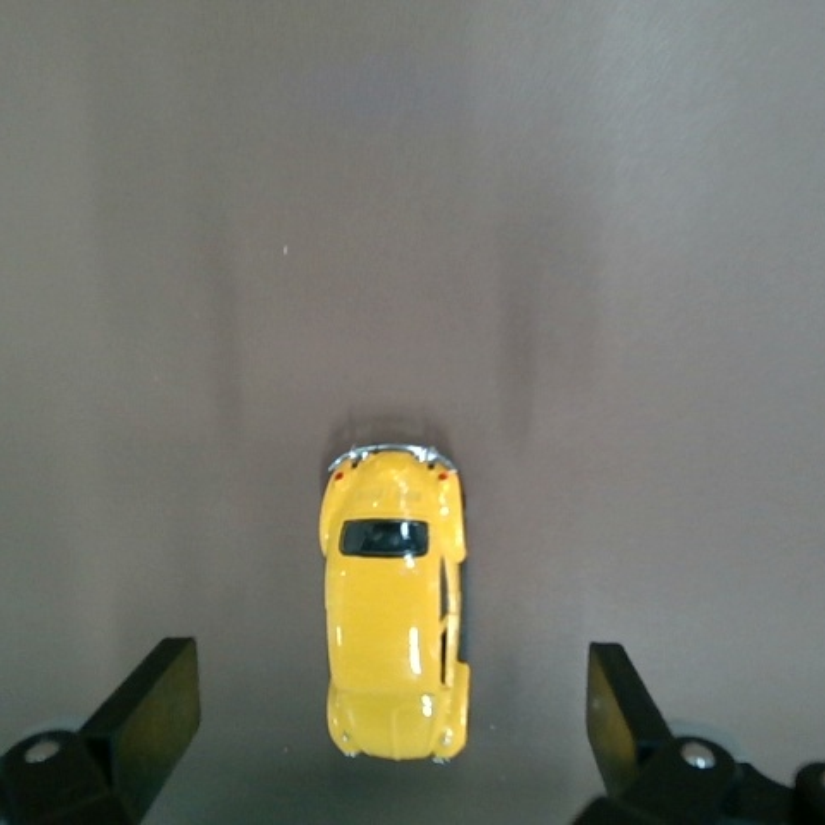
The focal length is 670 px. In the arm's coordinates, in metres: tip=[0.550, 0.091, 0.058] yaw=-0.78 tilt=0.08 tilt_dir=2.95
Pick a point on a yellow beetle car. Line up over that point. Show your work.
Yellow beetle car: at (396, 600)
Where the gripper would land: (411, 602)
Offset right in the image ≈ -0.004 m
Offset up in the image ≈ 0.000 m
Image right, in the arm's axes = (cos(yaw), sin(yaw)) = (cos(-0.78), sin(-0.78)) = (0.711, -0.703)
Image up, in the arm's axes = (-sin(yaw), cos(yaw)) = (0.703, 0.711)
Move = offset right × image right + offset up × image up = -0.004 × (0.711, -0.703) + 0.000 × (0.703, 0.711) = (-0.003, 0.003) m
Goal = tip + move = (0.550, 0.091) + (-0.003, 0.003) = (0.547, 0.094) m
Length of the move = √((-0.003)² + 0.003²) = 0.004 m
Lined up already (within 0.02 m)? 0.004 < 0.02, so yes
